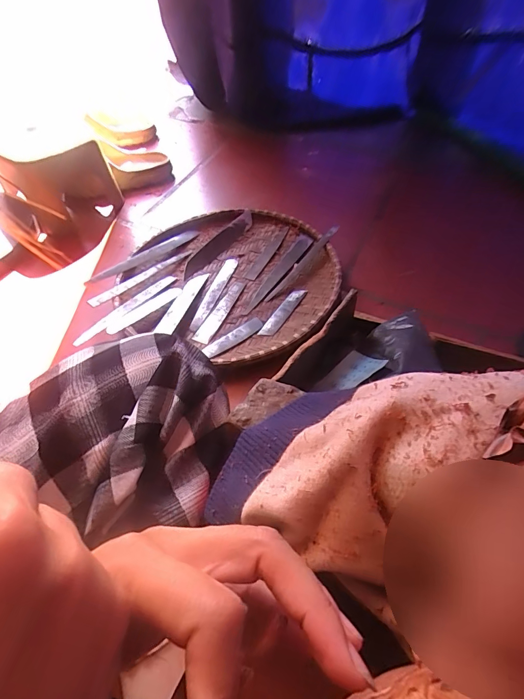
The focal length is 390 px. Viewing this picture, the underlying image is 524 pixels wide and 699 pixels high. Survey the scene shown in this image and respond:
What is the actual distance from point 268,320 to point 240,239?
19.5cm

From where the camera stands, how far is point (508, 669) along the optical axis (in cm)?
13.6

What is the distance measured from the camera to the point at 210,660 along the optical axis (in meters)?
0.108

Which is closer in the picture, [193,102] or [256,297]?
[256,297]

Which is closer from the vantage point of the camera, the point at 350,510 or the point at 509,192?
the point at 350,510

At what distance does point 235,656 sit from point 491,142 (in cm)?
91.1

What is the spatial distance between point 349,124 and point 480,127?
27.0 cm

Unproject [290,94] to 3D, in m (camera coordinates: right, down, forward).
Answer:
(0.061, -0.552, 0.837)

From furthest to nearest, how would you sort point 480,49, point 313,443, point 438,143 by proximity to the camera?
point 438,143
point 480,49
point 313,443

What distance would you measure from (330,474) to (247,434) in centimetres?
8.5

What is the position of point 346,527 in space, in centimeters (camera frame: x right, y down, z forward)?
(5.0, 10.6, 23.0)

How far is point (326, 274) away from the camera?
0.586 metres

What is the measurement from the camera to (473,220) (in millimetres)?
867

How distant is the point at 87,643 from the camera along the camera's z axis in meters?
0.093

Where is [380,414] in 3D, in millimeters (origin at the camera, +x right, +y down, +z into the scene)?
(72, 39, 236)

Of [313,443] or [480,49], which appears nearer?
[313,443]

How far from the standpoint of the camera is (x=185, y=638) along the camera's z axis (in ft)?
0.371

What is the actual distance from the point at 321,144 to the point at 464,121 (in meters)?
0.278

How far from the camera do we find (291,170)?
85.5cm

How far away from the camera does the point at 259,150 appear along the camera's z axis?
85.9 centimetres

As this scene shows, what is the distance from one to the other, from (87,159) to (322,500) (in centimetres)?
70.4

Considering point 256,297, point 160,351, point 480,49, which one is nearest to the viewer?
point 160,351

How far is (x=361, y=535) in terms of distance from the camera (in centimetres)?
22.9
